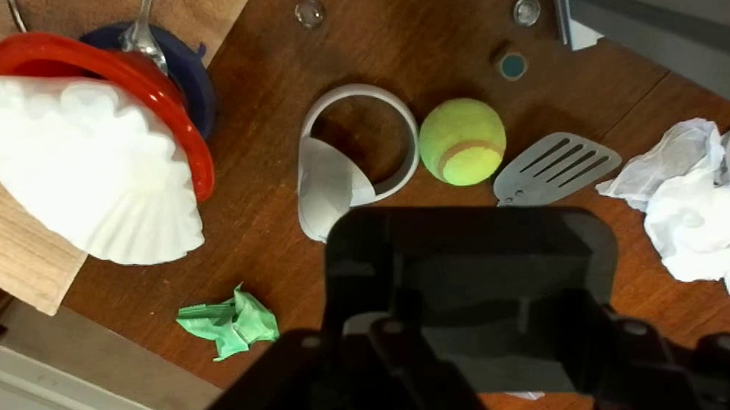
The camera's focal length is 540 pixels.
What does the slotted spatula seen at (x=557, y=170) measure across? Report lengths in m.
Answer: I'd say 0.090 m.
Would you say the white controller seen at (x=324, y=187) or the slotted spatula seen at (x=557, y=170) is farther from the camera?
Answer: That's the slotted spatula.
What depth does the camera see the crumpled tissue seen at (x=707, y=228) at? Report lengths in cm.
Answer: Its depth is about 43.1 cm.
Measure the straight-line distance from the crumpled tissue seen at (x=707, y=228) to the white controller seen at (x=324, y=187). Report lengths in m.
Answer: Roughly 0.309 m.
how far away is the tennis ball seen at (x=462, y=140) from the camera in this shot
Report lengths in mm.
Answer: The tennis ball seen at (x=462, y=140) sits about 362 mm away.
